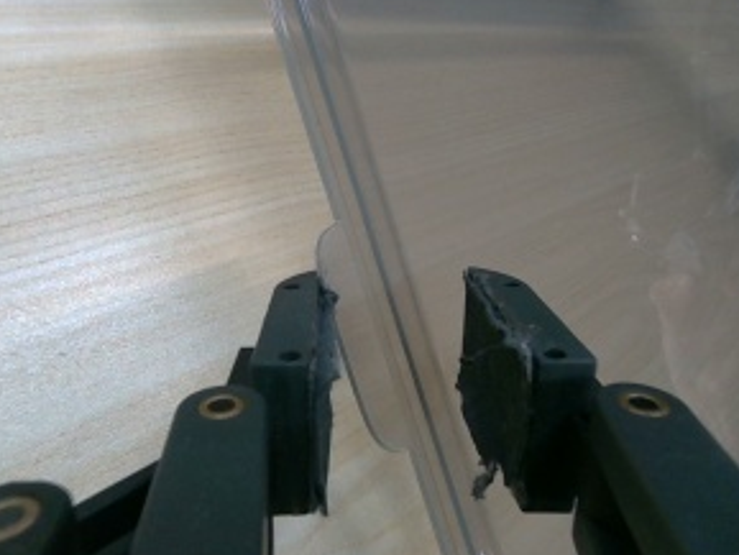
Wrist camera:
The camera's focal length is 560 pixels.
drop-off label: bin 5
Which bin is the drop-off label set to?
It's set to bin 5.
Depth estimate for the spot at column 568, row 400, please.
7.5cm
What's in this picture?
Two dark gripper jaws are open on either side of the edge of a clear plastic item, over a light wood-grain surface.
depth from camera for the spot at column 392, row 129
17.4cm
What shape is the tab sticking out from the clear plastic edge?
It's a long, shallow tab with rounded corners.
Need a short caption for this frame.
Gripper around clear plastic edge
